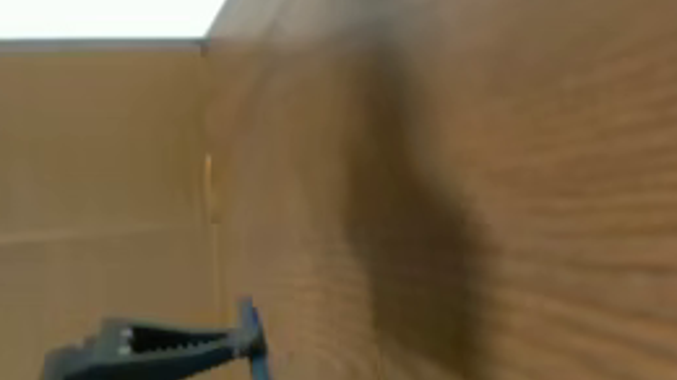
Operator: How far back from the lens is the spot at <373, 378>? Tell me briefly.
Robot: The depth is 51.5 cm.
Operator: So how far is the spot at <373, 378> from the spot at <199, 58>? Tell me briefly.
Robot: The distance is about 60.7 cm.
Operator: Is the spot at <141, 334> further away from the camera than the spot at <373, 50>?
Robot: No
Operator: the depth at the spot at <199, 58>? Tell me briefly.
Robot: Maybe 102.3 cm.
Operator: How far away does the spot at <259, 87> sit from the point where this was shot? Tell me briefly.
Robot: Roughly 75.0 cm from the viewpoint.
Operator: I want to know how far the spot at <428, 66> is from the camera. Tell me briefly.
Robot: Estimated at 41.0 cm.
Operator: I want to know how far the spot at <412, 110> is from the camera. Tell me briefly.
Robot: Somewhere near 43.2 cm.
